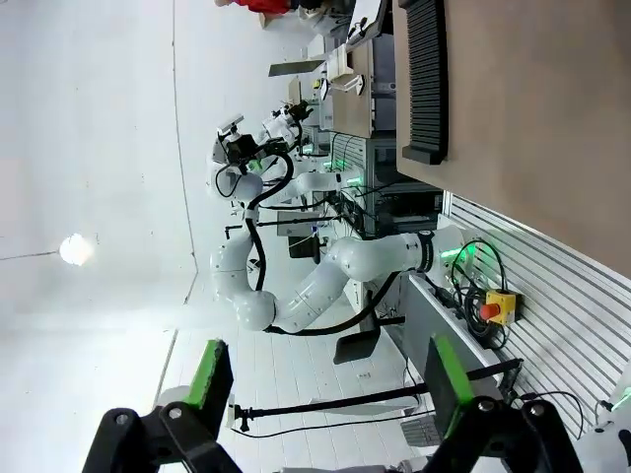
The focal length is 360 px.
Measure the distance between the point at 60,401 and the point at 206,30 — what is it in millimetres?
4951

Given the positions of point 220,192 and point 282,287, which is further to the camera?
point 282,287

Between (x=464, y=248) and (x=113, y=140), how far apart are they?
502.7cm

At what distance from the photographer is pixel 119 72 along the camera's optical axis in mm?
4093

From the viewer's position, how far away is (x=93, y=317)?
4051mm

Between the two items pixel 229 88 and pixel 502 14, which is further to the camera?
pixel 229 88

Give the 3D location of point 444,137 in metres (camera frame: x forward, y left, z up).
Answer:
(0.805, -0.312, 0.261)

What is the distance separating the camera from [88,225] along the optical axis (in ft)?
15.381

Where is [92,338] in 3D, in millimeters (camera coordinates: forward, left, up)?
(3644, 2752, -1157)

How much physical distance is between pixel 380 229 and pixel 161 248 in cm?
395.2

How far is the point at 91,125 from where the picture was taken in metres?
4.235

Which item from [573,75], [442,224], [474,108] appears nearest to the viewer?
[573,75]

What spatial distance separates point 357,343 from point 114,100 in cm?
454.4

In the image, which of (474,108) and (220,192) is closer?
(474,108)

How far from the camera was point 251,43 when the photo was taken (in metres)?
4.422

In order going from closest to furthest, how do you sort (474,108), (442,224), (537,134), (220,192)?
(537,134)
(474,108)
(220,192)
(442,224)

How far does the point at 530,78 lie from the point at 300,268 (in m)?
4.921

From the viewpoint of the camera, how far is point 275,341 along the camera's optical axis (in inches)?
150.17

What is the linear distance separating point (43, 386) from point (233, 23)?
5.180m

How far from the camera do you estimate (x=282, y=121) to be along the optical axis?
2099 mm

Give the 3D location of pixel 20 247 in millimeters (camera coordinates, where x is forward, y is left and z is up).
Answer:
(4414, 4911, -60)

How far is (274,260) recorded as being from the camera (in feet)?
17.397

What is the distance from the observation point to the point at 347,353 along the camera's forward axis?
271.7 cm
